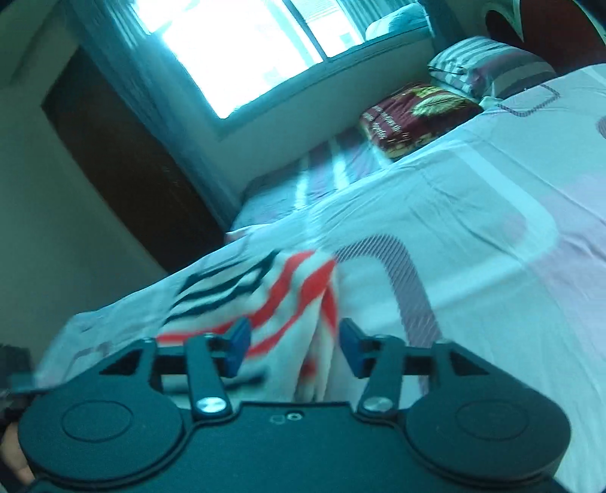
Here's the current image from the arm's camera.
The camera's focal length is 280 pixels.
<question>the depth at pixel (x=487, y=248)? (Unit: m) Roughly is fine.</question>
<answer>0.20 m.</answer>
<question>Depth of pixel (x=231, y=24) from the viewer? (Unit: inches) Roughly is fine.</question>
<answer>52 in.</answer>
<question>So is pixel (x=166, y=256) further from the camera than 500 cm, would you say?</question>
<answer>No.</answer>
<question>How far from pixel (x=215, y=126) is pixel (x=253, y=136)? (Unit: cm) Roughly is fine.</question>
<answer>29 cm.</answer>
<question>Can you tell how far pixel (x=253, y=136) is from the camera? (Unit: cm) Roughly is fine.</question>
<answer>170 cm.</answer>
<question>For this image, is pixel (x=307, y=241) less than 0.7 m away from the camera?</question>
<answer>Yes.</answer>
